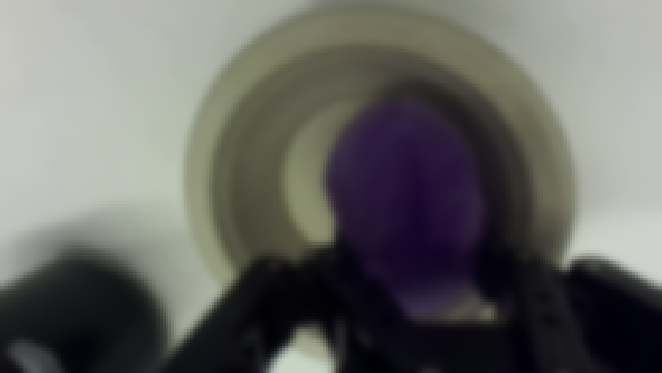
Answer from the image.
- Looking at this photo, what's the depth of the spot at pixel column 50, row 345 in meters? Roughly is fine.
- About 0.19 meters.
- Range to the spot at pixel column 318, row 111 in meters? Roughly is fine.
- Roughly 0.17 meters from the viewpoint.
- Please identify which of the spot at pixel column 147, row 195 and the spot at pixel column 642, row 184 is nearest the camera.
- It looks like the spot at pixel column 642, row 184 is nearer.
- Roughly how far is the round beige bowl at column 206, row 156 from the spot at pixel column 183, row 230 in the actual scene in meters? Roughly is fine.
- It's about 0.08 meters.
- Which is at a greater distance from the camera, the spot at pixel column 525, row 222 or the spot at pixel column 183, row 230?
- the spot at pixel column 183, row 230
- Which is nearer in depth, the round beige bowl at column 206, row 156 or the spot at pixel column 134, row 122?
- The round beige bowl at column 206, row 156 is closer to the camera.
